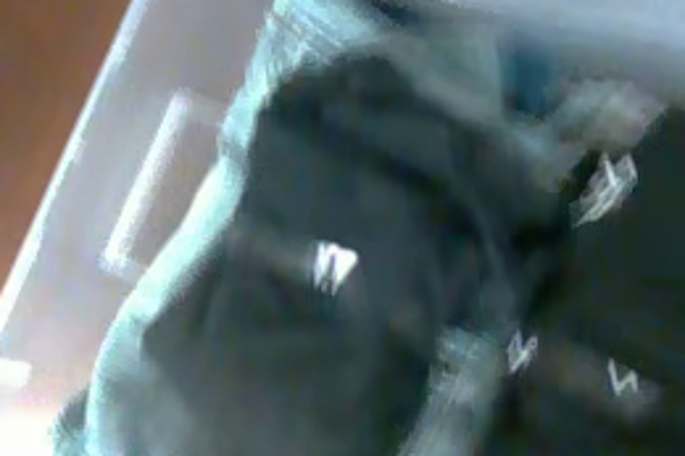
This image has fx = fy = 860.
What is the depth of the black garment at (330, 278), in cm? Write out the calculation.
Physical size ≈ 14.8 cm
Edge pixels: (204, 422), (465, 125)
Size in pixels = √((465 - 204)² + (422 - 125)²) = 395 px
Depth = focal length · physical size / size in pixels = 860 · 14.8 / 395 = 32.2 cm
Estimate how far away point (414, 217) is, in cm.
30.5
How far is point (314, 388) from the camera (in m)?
0.307
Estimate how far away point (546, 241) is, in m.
0.291
